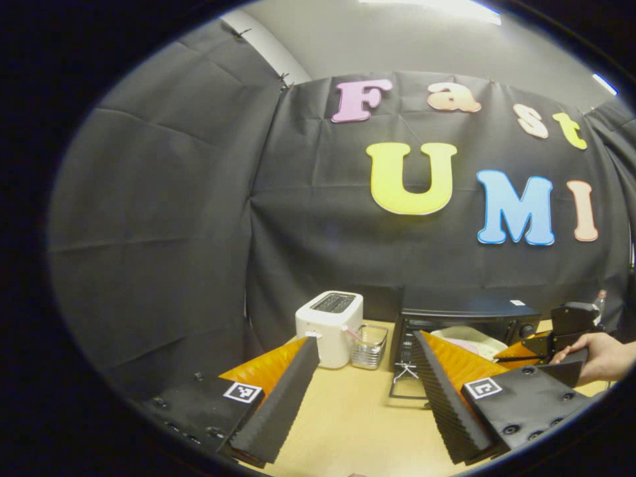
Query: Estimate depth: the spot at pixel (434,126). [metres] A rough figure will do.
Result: 0.70 metres
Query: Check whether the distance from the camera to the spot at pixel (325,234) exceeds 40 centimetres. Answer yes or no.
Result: Yes
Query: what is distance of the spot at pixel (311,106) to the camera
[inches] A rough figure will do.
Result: 37 inches
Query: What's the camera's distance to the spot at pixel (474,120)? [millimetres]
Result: 614 millimetres
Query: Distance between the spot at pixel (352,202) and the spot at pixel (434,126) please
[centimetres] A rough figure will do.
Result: 55 centimetres
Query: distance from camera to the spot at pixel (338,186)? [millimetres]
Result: 836 millimetres
